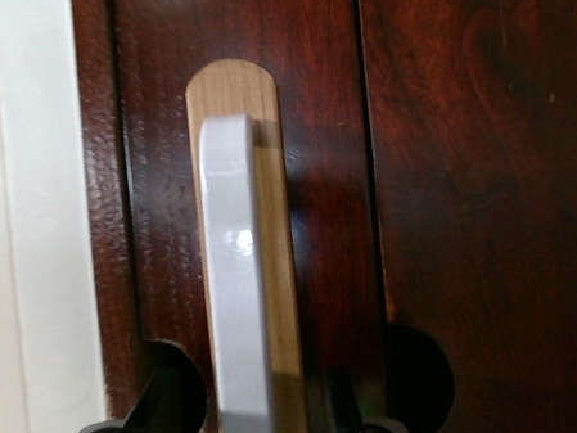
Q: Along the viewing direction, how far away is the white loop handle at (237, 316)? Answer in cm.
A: 13.2 centimetres
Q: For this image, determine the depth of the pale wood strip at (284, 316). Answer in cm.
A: 15.8 centimetres
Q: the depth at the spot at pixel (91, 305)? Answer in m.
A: 0.169 metres
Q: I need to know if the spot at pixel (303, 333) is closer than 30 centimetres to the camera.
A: yep
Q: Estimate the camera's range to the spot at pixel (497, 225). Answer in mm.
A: 158 millimetres
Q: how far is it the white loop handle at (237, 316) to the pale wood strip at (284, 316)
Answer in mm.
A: 29 millimetres
